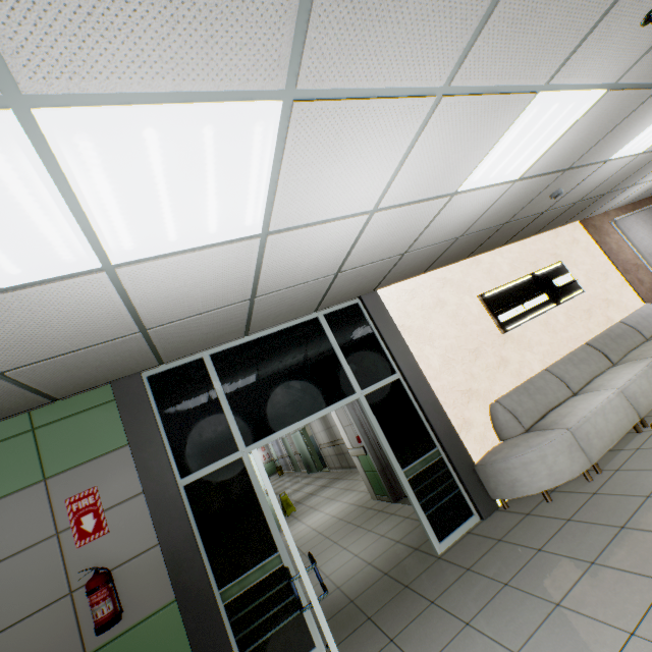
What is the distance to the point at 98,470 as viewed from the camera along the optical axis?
3.20 metres

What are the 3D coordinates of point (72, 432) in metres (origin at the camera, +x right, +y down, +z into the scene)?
(-2.53, 1.07, 3.26)

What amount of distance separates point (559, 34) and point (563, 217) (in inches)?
216

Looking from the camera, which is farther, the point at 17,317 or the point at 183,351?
the point at 183,351

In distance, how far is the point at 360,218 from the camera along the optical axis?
279 centimetres

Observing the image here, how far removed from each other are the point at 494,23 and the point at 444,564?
4565 millimetres

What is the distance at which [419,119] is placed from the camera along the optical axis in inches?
79.8

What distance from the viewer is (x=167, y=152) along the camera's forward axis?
1.47 m

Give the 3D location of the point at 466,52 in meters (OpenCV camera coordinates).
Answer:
(0.75, -1.47, 1.75)

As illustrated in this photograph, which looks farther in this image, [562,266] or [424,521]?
[562,266]

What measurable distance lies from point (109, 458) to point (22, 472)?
27.4 inches

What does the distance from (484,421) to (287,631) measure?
339 centimetres

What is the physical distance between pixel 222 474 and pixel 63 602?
1.54 metres

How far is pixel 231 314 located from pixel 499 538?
147 inches

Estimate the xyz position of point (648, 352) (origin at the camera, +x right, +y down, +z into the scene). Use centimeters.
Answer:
(504, 42, 510)

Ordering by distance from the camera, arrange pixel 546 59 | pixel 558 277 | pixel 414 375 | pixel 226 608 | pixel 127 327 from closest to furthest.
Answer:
pixel 546 59, pixel 127 327, pixel 226 608, pixel 414 375, pixel 558 277

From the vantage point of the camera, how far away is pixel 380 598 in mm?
3529

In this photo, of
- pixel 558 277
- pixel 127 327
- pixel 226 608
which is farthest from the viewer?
pixel 558 277

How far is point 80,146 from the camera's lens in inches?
50.6

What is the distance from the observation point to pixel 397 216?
10.1 feet

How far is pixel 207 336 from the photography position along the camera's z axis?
11.7 feet

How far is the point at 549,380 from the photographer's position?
4.95 metres

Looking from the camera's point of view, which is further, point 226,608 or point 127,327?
point 226,608
